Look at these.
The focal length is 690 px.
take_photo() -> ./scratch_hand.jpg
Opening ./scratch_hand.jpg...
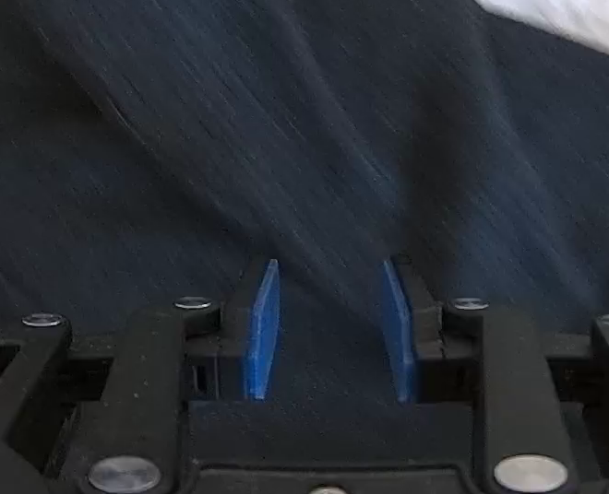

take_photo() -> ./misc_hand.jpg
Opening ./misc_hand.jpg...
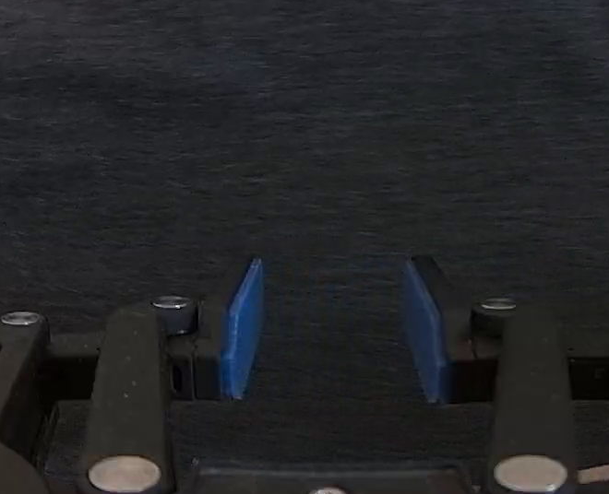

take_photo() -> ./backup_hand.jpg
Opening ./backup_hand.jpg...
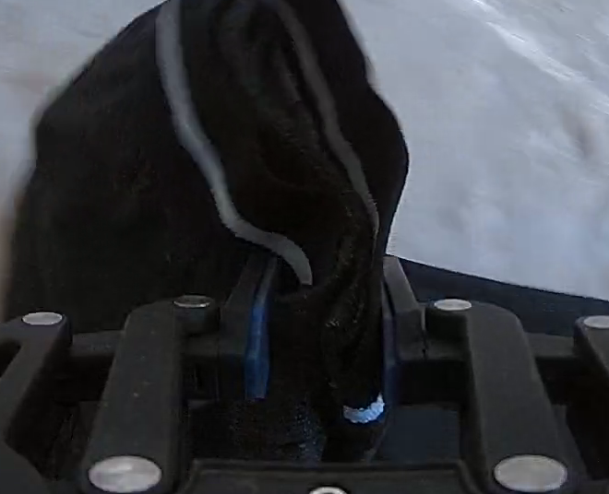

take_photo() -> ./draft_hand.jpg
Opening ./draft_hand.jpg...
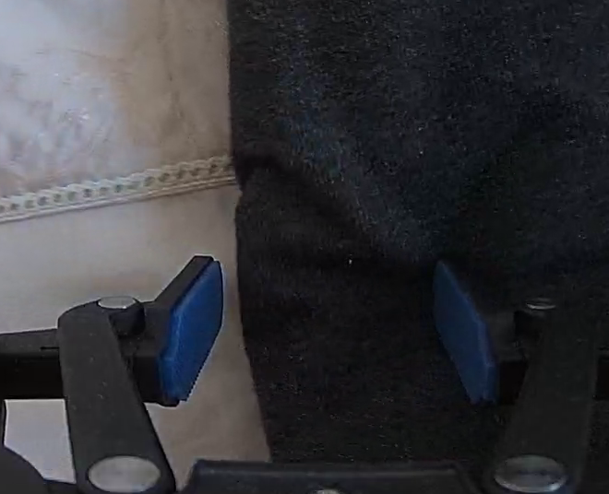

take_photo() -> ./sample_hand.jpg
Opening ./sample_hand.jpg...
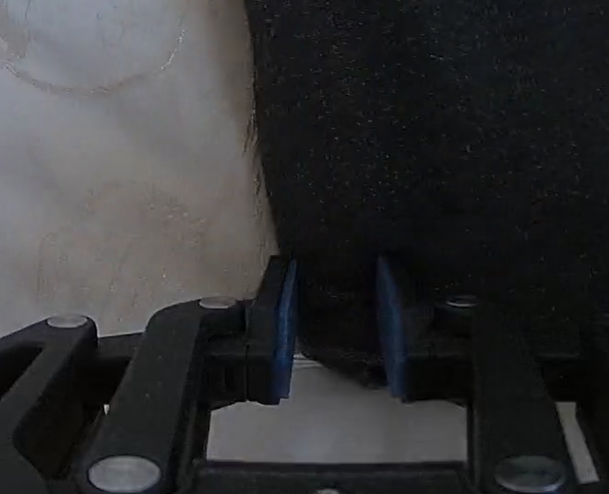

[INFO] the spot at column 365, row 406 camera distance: 5.7 in
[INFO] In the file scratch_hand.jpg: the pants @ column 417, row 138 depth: 9.0 in
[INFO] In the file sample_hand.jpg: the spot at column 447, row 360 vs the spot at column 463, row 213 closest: the spot at column 447, row 360
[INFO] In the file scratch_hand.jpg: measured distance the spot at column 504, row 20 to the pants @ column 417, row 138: 2.7 in
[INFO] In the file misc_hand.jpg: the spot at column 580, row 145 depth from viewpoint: 7.5 in
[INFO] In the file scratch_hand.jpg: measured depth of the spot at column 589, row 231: 9.0 in
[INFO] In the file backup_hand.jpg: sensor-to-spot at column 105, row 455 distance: 2.8 in
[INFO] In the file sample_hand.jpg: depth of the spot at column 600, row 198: 5.3 in
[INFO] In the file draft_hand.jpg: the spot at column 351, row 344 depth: 5.8 in
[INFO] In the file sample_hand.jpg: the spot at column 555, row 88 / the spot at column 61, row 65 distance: 5.0 in
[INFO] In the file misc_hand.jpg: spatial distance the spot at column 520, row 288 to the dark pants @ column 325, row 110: 3.0 in
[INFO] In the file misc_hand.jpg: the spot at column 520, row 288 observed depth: 7.3 in
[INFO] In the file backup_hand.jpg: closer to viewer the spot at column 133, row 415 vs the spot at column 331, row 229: the spot at column 133, row 415
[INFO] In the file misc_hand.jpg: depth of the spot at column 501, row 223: 7.4 in
